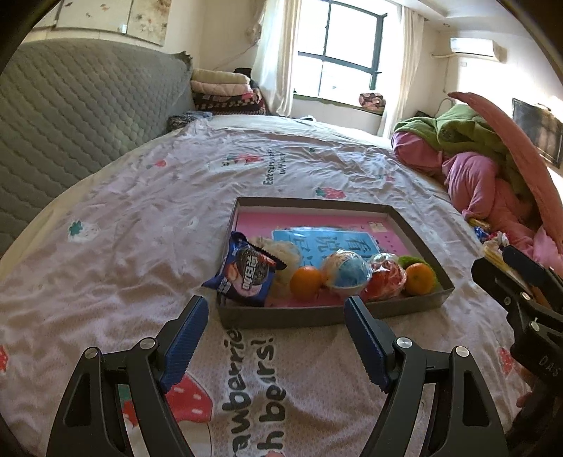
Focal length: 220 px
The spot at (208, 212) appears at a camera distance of 14 inches.
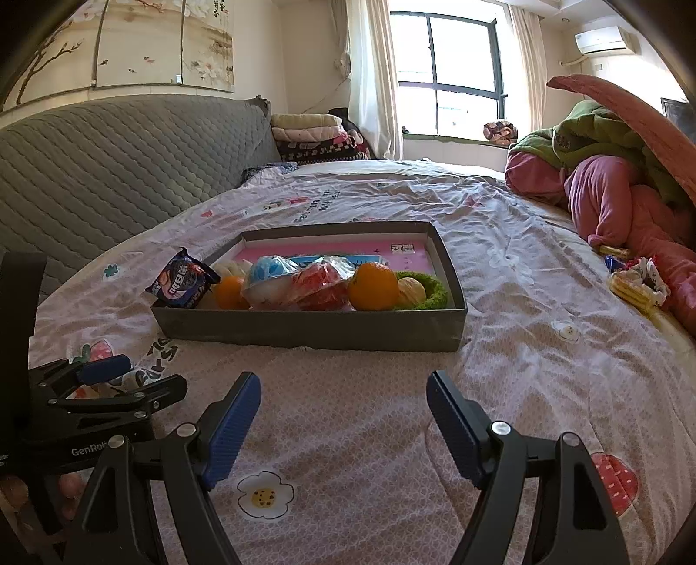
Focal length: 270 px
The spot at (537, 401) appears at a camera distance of 5 inches.
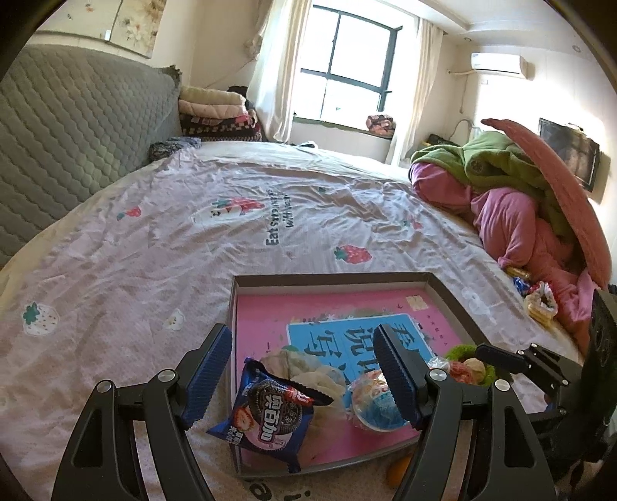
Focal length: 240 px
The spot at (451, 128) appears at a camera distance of 98 inches.
